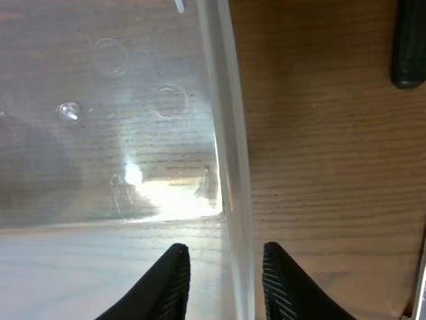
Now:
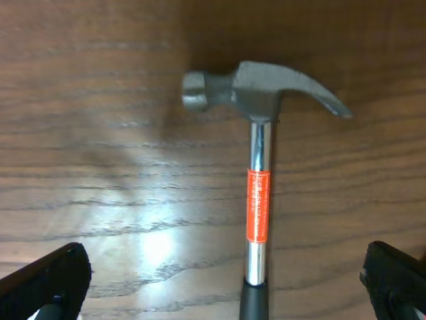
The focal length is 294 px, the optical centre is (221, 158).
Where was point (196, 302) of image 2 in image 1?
out of view
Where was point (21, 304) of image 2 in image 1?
on the gripper
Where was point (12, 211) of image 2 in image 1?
out of view
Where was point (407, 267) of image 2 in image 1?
on the gripper
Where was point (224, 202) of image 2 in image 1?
out of view
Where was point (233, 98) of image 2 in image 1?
out of view
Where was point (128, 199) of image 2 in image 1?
out of view
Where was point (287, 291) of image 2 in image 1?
out of view
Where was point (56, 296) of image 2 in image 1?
on the gripper
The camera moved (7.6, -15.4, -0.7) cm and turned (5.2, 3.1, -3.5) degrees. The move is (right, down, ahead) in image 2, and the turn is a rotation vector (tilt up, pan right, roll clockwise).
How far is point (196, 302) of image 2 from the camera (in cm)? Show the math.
In image 1: out of view, so can't triangulate
Depth by eye ~ 16.0 cm
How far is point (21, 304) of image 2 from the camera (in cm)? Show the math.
In image 1: it moves with the camera, so can't triangulate
Depth by eye ~ 6.8 cm
